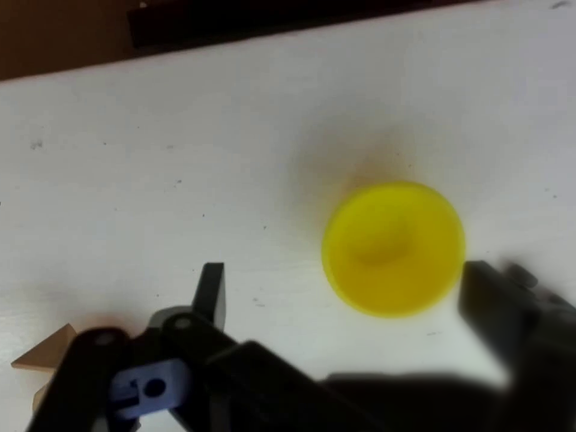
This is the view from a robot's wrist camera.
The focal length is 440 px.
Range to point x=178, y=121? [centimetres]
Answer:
20.4 centimetres, roughly.
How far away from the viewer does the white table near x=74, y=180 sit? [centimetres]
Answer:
It's about 21.1 centimetres away.
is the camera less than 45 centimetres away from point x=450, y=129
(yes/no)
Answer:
Yes.
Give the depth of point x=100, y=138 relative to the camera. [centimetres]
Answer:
Estimated at 20.7 centimetres.
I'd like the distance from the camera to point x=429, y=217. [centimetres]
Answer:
Depth: 19.3 centimetres.
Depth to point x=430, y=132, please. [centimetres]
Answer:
About 20.5 centimetres from the camera.
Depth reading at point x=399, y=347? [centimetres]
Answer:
22.8 centimetres, roughly.
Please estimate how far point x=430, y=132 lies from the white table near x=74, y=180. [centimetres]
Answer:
Around 17.1 centimetres, point to point.
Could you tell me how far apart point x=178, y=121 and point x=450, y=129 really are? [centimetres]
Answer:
Just about 12.5 centimetres.
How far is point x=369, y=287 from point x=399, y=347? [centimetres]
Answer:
~4.9 centimetres
